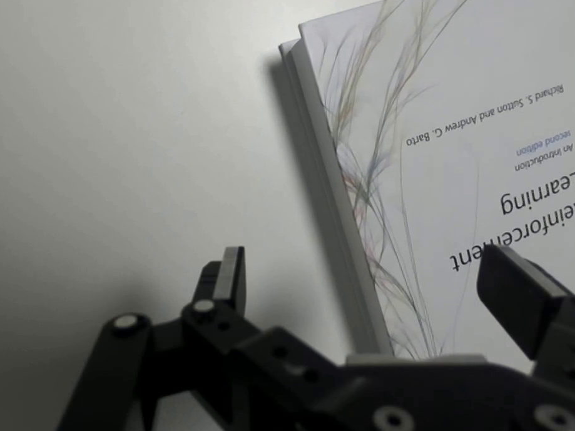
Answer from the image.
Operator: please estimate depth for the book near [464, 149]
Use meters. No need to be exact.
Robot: 0.25m
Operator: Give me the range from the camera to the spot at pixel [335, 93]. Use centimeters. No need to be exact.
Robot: 22cm
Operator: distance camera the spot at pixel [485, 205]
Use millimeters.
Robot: 255mm
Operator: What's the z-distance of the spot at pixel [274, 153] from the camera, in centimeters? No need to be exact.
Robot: 25cm
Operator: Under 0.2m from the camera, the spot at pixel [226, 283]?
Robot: yes
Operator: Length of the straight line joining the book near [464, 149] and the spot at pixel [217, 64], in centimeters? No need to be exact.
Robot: 15cm
